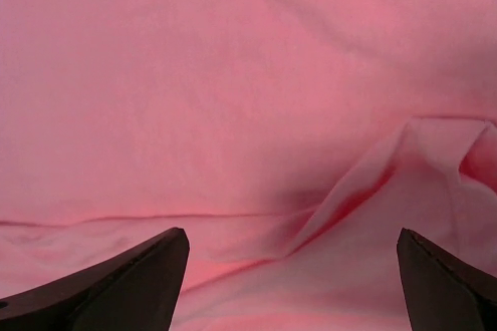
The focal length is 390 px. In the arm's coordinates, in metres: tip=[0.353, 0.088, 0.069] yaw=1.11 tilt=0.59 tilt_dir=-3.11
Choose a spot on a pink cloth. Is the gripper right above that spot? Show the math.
Pink cloth: at (293, 105)
Going straight down, the gripper lands at: (329, 189)
Gap right in the picture ~ -0.019 m
Gap up in the picture ~ 0.041 m
Picture right, in the arm's axes = (cos(yaw), sin(yaw)) = (cos(1.11), sin(1.11)) = (0.445, 0.896)
Picture up, in the arm's axes = (-sin(yaw), cos(yaw)) = (-0.896, 0.445)
Move = gap right * picture right + gap up * picture up = -0.019 * (0.445, 0.896) + 0.041 * (-0.896, 0.445) = (-0.045, 0.001) m
New position = tip + move = (0.353, 0.088) + (-0.045, 0.001) = (0.308, 0.089) m
Distance to move = sqrt((-0.045)**2 + 0.001**2) = 0.045 m
Lined up (within 0.02 m)? 0.045 >= 0.02, so no
